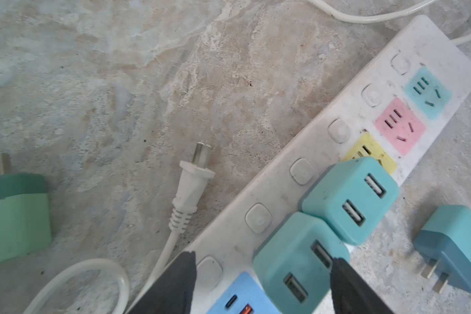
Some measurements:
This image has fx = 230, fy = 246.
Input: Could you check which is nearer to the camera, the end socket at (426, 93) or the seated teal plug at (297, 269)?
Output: That's the seated teal plug.
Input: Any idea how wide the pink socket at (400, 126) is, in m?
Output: I'd put it at 0.034 m.
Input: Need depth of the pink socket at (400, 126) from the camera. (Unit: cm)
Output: I'd estimate 17.6 cm.
